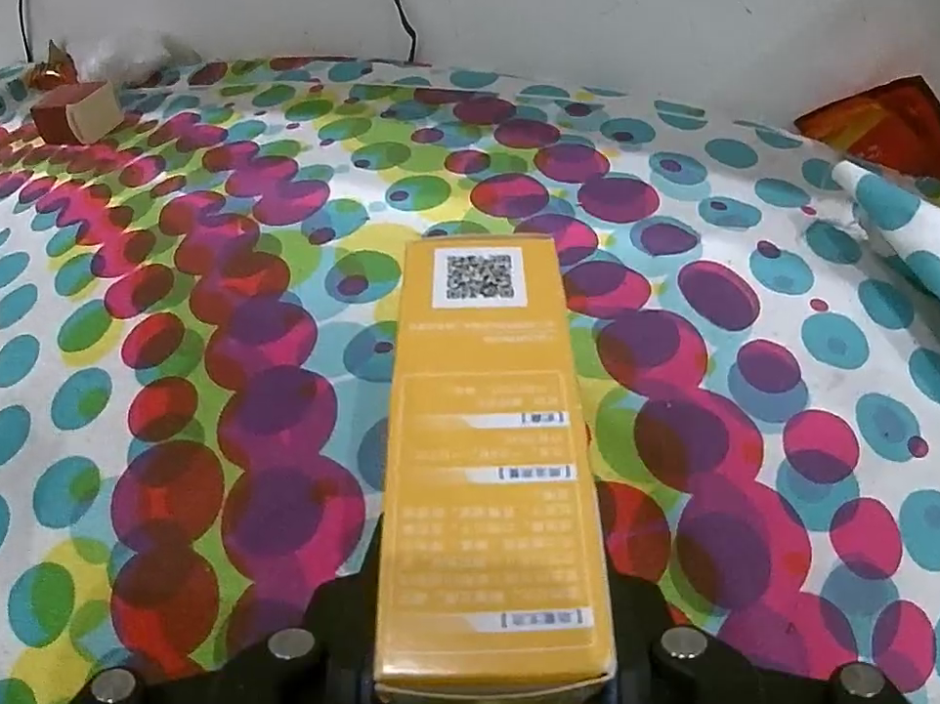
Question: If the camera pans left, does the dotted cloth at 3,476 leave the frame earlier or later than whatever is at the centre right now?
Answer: Later.

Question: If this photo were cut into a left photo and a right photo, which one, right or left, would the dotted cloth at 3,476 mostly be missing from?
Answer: Right.

